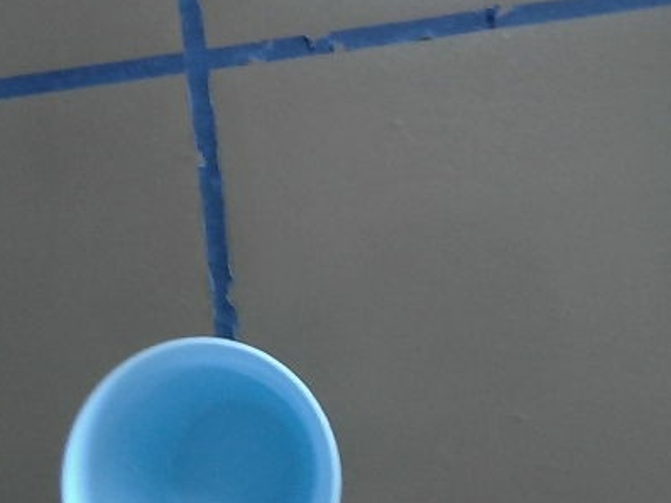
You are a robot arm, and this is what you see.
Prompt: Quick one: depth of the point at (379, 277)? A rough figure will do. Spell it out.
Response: Thirty-one centimetres

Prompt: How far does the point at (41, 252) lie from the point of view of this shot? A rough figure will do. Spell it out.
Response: Thirty-two centimetres

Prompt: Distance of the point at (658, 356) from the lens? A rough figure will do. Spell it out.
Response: Thirty-one centimetres

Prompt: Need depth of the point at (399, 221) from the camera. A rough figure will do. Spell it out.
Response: Thirty-two centimetres

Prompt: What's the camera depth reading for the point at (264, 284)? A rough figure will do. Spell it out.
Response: Thirty-one centimetres

